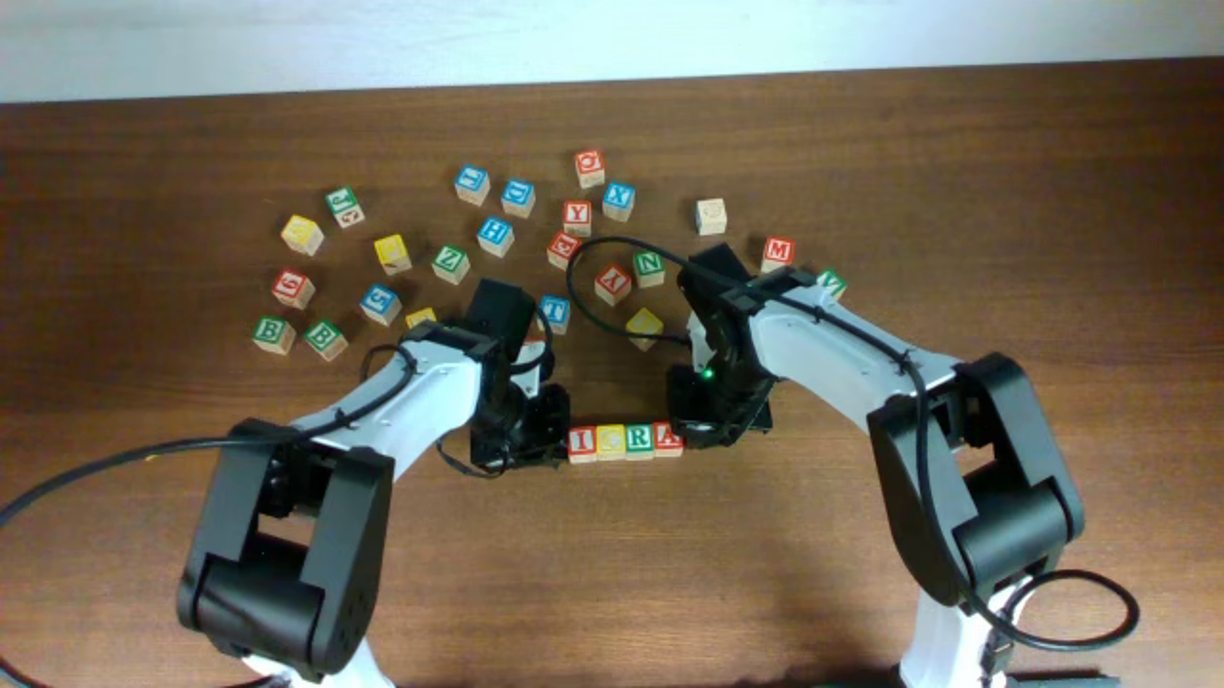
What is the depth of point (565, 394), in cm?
83.8
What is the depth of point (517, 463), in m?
0.83
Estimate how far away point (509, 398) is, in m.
0.78
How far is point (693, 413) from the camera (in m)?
0.82
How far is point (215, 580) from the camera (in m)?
0.47
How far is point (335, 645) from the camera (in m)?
0.47
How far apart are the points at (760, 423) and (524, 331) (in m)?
0.24
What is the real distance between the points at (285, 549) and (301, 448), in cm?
5.7
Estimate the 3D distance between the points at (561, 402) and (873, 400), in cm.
36.5
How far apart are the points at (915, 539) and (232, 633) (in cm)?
38.9
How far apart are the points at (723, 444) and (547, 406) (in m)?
0.17
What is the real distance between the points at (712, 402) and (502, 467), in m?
0.21
